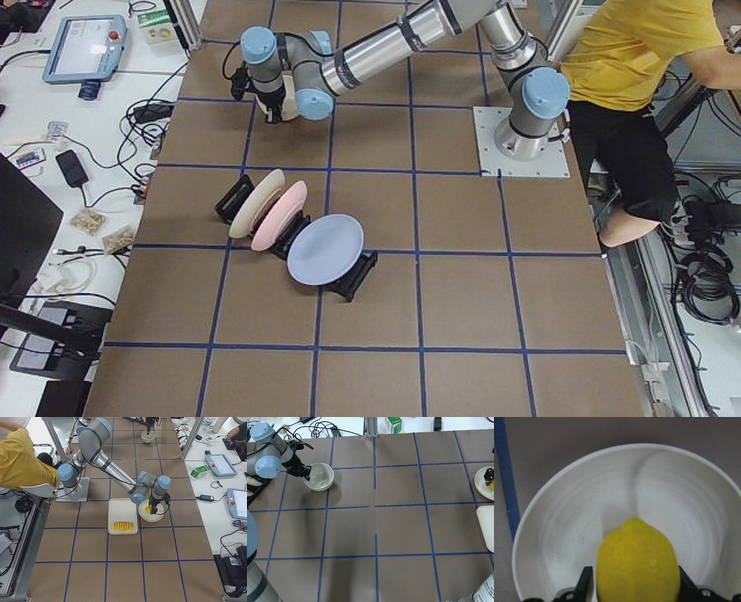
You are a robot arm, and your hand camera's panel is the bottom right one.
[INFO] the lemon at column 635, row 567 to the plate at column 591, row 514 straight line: 62 mm.
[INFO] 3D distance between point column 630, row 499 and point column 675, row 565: 62 mm.
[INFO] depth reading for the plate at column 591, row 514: 153 mm.
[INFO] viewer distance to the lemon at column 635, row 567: 112 mm.
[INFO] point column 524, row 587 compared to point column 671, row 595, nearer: Point column 671, row 595.
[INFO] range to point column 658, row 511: 157 mm.
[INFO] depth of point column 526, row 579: 146 mm.
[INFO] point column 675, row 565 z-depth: 125 mm.
